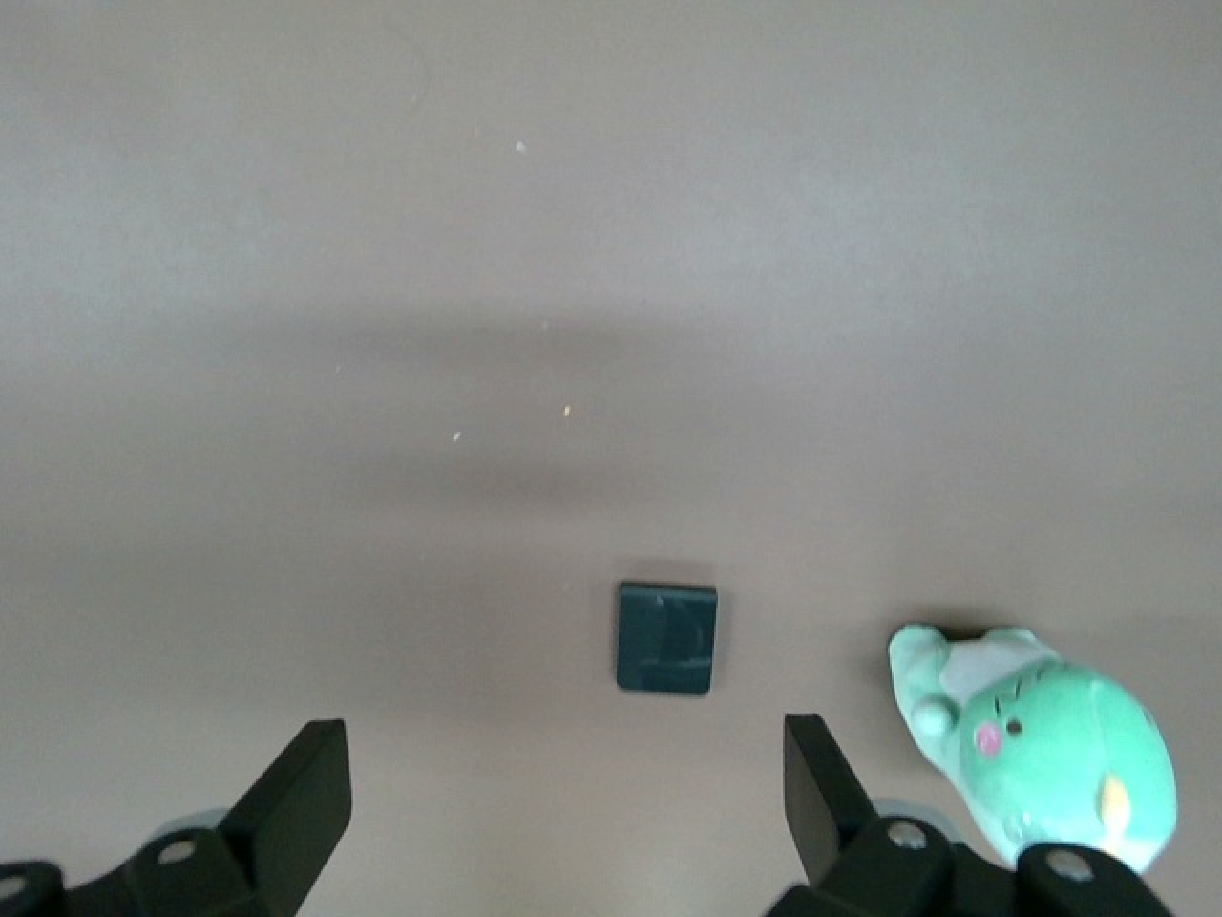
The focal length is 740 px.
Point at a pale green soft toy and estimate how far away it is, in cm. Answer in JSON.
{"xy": [1054, 755], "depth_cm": 37.4}
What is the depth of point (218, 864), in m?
0.101
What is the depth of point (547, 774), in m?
0.590
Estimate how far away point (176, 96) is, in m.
0.495
